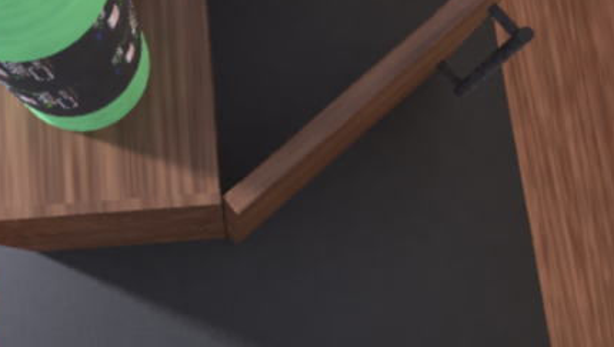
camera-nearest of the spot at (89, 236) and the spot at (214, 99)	the spot at (89, 236)
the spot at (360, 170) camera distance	81.9 cm
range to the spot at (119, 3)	36.4 cm
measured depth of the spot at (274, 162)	48.8 cm
